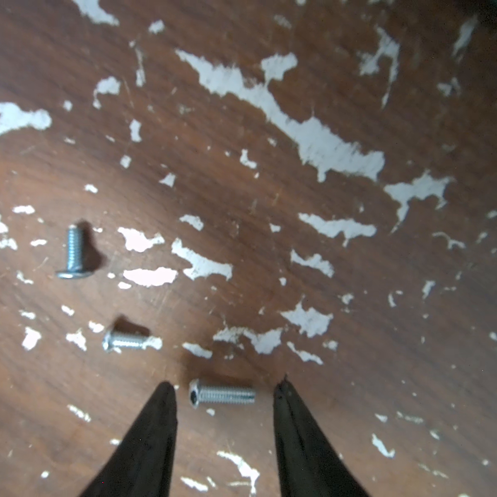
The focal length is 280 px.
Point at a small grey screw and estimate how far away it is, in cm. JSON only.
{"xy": [201, 394], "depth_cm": 9.9}
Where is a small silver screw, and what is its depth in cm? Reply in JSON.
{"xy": [116, 338], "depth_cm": 9.8}
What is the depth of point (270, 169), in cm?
8.7
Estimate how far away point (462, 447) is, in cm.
10.3
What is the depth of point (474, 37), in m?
0.076
